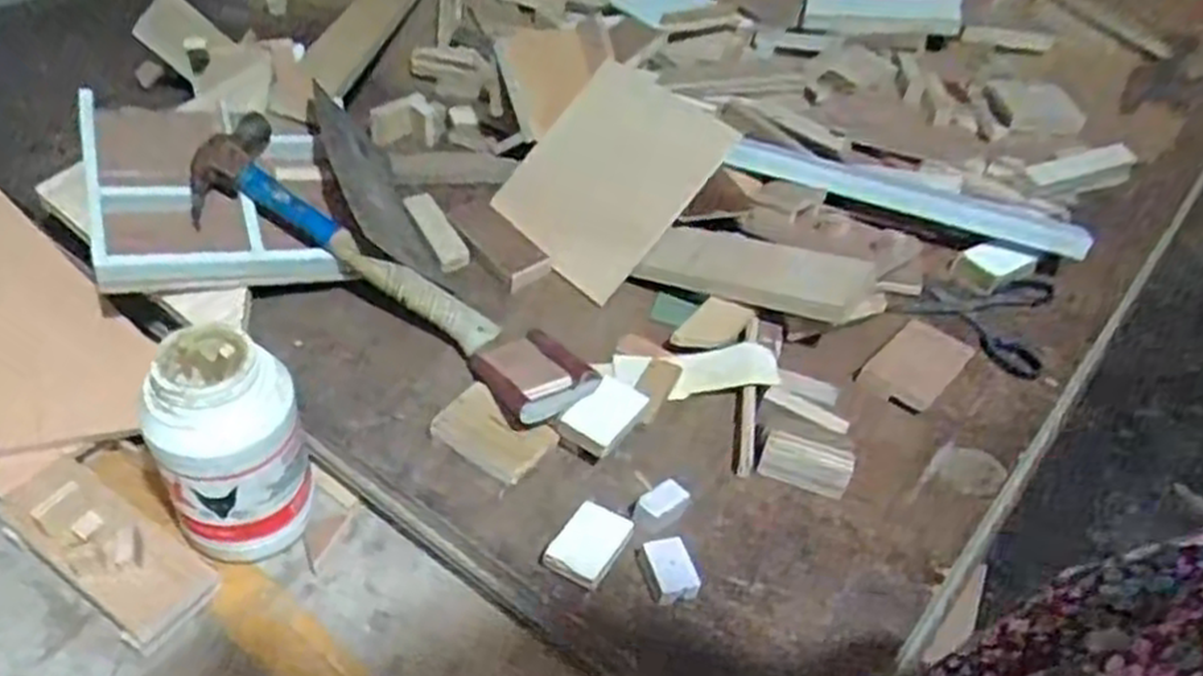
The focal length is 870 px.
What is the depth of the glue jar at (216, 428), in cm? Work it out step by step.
Edge pixels: (199, 324), (250, 562)
Real size ≈ 15.9 cm
Apparent size = sqrt((250 - 199)^2 + (562 - 324)^2) = 243 px
Distance = focal length * real size / apparent size = 870 * 15.9 / 243 = 56.9 cm
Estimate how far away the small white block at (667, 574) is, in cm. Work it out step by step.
Edge pixels: (658, 538), (681, 601)
Real size ≈ 4.1 cm
Apparent size = sqrt((681 - 658)^2 + (601 - 538)^2) = 67 px
Distance = focal length * real size / apparent size = 870 * 4.1 / 67 = 53.2 cm
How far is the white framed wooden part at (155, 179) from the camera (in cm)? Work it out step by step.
Edge pixels: (84, 190), (321, 192)
Real size ≈ 19.2 cm
Apparent size = sqrt((321 - 84)^2 + (192 - 190)^2) = 237 px
Distance = focal length * real size / apparent size = 870 * 19.2 / 237 = 70.5 cm
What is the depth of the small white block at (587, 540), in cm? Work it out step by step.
Edge pixels: (609, 510), (565, 577)
Real size ≈ 5.1 cm
Apparent size = sqrt((609 - 565)^2 + (577 - 510)^2) = 80 px
Distance = focal length * real size / apparent size = 870 * 5.1 / 80 = 55.5 cm
